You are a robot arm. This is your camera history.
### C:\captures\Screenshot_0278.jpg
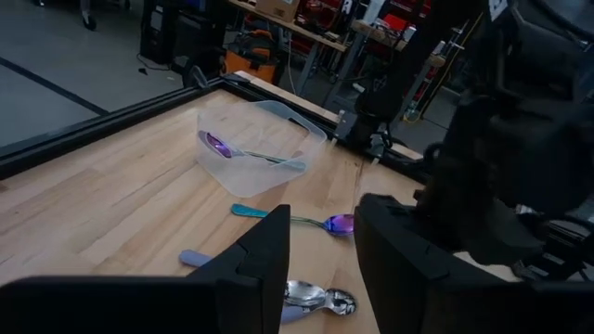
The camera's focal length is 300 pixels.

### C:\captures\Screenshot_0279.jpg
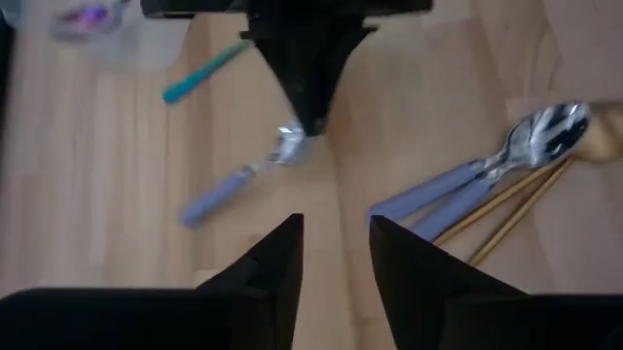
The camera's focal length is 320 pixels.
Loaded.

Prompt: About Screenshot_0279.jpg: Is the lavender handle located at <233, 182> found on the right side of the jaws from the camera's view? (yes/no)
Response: no

